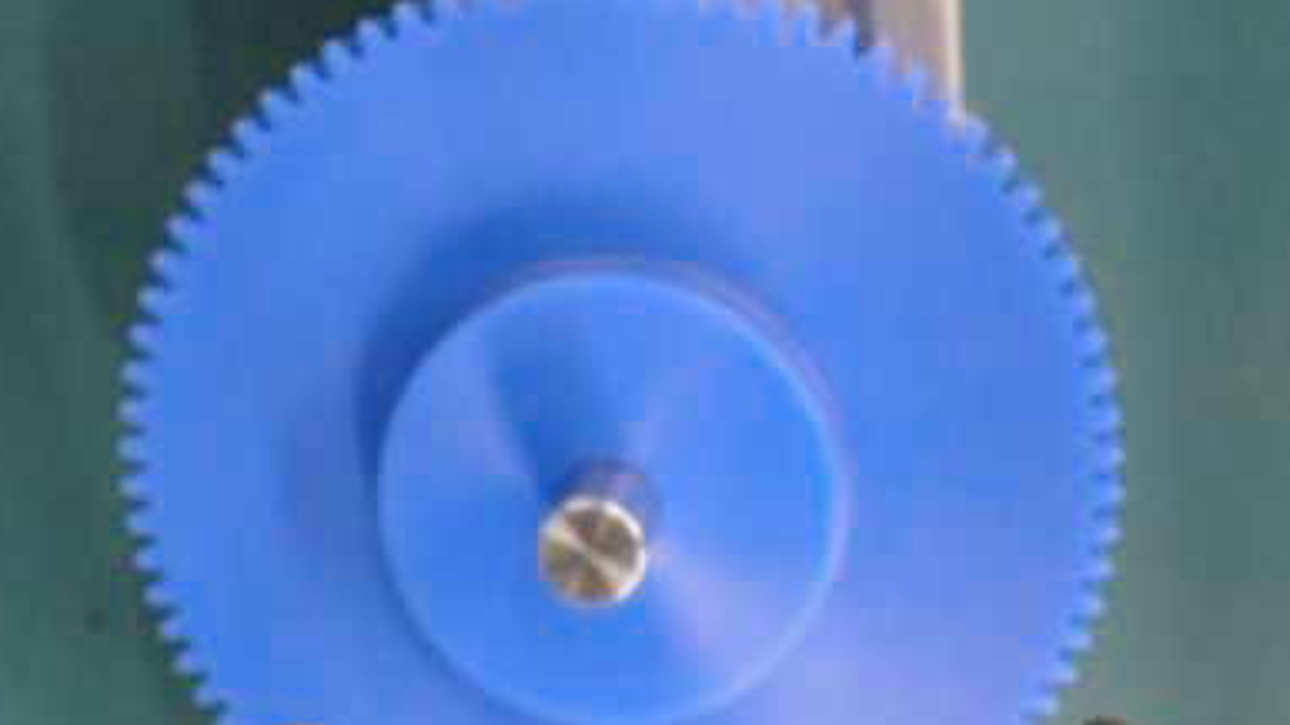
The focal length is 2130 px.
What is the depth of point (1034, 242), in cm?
24.1
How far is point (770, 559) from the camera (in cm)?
24.6
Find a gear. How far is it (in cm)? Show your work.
Location: (623, 402)
Opposite edges: (125, 483), (1114, 402)
Size in the image = √((1114 - 125)² + (483 - 402)²) = 992 px
Physical size ≈ 11.8 cm
Distance from the camera = focal length × physical size / size in the image = 2130 × 11.8 / 992 = 25.3 cm
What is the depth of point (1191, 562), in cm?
30.0
